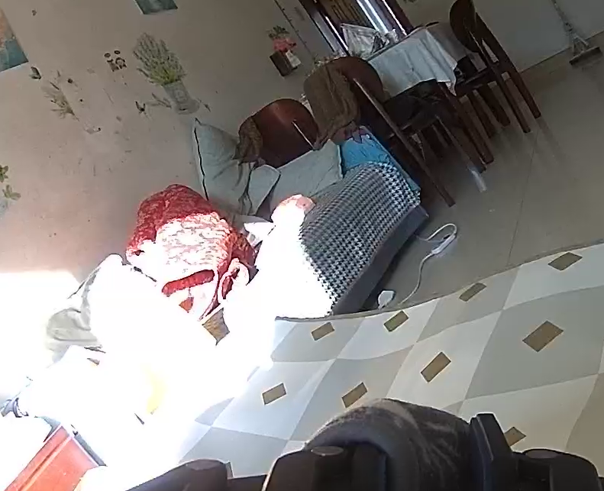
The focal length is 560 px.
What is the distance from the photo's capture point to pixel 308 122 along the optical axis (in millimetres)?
2613

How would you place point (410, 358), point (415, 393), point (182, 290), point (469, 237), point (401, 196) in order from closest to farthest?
point (415, 393)
point (410, 358)
point (182, 290)
point (469, 237)
point (401, 196)

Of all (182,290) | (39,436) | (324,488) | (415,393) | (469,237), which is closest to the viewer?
(324,488)

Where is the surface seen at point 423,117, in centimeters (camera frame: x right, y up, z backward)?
(53.8, 58.8, -252.3)

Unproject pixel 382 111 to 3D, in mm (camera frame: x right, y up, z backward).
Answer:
(331, 574, -2381)

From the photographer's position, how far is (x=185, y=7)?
2948 mm

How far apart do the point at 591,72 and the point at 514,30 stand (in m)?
1.137

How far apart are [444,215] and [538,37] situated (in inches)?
110.39

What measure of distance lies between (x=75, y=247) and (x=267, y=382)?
3.891ft

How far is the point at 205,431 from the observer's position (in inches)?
37.37

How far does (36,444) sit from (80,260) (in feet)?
3.224

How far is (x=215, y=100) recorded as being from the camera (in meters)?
2.831

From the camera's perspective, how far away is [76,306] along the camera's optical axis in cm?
165.9

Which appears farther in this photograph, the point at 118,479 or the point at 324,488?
the point at 118,479

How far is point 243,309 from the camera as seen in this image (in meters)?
1.435

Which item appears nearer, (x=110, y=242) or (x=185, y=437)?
(x=185, y=437)

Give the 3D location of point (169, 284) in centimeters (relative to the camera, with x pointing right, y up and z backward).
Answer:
(-38.1, -10.5, -160.2)

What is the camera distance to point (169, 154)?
95.80 inches

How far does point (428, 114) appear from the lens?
2.559 meters

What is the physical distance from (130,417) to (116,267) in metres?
0.890

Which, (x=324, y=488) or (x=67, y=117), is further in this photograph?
(x=67, y=117)

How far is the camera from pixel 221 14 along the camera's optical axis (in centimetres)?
319.2

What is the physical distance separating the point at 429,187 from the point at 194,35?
1520 millimetres
